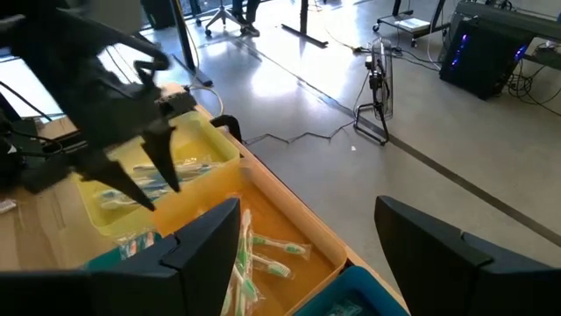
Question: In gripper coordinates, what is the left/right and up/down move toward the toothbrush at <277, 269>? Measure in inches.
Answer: 0.9 inches to the left, 9.5 inches down

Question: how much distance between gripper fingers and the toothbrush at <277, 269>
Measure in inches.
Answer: 13.3 inches

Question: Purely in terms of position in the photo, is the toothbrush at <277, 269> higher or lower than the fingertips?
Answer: lower

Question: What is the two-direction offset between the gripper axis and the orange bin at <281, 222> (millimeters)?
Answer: 18 millimeters to the left, 213 millimeters down

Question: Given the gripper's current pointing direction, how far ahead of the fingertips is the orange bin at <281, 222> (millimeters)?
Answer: 313 millimeters

